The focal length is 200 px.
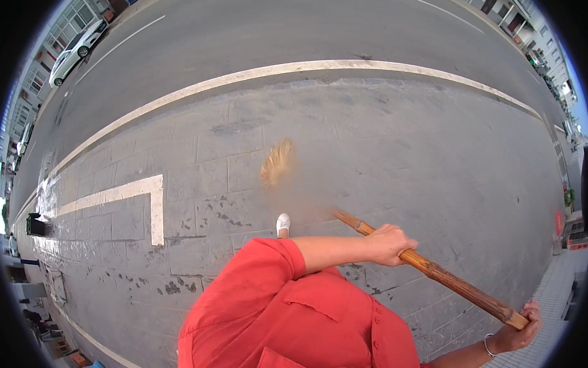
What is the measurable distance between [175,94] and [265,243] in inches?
90.39

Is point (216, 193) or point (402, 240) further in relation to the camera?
point (216, 193)

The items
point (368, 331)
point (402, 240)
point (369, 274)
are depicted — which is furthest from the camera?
point (369, 274)

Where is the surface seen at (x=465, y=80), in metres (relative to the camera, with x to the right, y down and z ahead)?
(2.639, -1.634, 1.827)

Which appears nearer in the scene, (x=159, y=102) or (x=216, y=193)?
(x=216, y=193)

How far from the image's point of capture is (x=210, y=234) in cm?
136.8

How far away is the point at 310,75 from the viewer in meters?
1.788

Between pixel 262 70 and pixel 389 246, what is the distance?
2053 mm

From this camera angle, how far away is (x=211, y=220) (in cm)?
140.4

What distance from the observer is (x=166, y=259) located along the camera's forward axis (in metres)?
1.321

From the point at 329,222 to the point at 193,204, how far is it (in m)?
1.073

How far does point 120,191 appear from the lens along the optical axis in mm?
1525

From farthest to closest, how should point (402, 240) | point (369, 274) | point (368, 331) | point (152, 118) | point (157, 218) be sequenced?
point (152, 118) > point (157, 218) > point (369, 274) > point (402, 240) > point (368, 331)

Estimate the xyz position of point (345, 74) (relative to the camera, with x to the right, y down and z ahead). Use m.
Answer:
(0.533, -1.153, 1.793)

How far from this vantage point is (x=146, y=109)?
180.6 cm

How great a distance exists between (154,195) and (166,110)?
39.20 inches

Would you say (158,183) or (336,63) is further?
(336,63)

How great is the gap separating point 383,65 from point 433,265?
233.7 centimetres

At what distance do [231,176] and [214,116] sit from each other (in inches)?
26.65

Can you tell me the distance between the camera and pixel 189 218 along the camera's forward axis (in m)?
1.405

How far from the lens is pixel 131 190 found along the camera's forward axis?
1518 mm

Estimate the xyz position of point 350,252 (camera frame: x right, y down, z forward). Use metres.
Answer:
(0.109, 0.131, 0.353)

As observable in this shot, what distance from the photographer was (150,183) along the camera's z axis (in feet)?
4.945
